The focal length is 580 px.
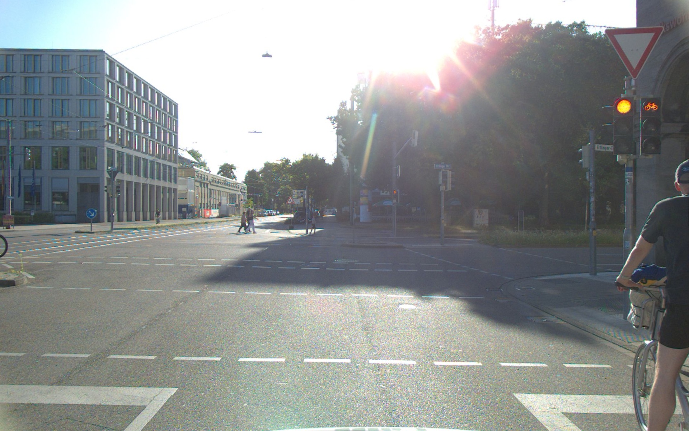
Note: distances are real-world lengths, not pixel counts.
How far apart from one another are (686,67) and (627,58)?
576 cm

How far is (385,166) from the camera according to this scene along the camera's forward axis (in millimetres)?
47803

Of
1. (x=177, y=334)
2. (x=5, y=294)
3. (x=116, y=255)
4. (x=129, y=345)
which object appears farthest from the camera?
(x=116, y=255)

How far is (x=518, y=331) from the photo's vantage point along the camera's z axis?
8.13m

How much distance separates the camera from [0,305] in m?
9.20

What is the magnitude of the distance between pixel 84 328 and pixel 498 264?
13.2 metres

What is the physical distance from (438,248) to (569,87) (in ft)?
85.9

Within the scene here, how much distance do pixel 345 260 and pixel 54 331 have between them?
39.5ft

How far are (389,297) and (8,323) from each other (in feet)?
20.2

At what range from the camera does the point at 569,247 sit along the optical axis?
78.2 feet

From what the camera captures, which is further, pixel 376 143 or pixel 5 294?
pixel 376 143

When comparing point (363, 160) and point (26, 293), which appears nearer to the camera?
point (26, 293)

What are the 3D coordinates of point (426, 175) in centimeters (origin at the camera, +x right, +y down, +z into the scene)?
(586, -267, 4459)

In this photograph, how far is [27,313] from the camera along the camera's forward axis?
28.3 ft

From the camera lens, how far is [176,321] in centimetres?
819

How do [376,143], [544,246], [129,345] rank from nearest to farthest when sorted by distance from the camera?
[129,345], [544,246], [376,143]

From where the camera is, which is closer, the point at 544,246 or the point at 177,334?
the point at 177,334

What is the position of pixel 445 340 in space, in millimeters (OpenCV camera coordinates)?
(1224, 1565, 7418)

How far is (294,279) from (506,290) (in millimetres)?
4859

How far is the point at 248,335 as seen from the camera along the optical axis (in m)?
7.52

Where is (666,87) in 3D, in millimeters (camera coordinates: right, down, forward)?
(7346, -2763, 13457)

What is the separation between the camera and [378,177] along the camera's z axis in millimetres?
45691

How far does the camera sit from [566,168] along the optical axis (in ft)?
141
